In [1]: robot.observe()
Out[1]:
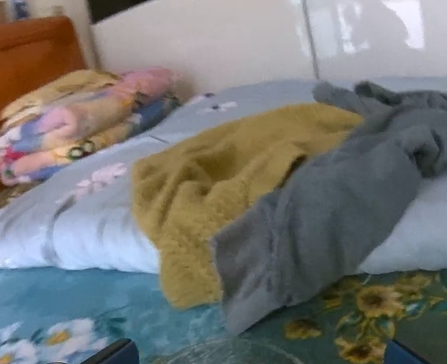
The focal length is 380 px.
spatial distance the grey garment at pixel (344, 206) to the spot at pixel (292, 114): 300 mm
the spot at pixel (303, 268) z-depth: 289 mm
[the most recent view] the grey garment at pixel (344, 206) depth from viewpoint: 299 mm
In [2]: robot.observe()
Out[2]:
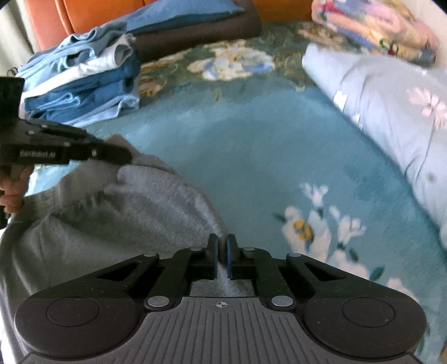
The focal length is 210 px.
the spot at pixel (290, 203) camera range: 210 mm
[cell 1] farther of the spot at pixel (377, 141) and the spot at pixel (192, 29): the spot at pixel (192, 29)
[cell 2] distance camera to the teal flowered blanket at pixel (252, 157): 247 mm
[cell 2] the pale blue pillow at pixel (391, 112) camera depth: 194 mm
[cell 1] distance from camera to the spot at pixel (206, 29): 1631 mm
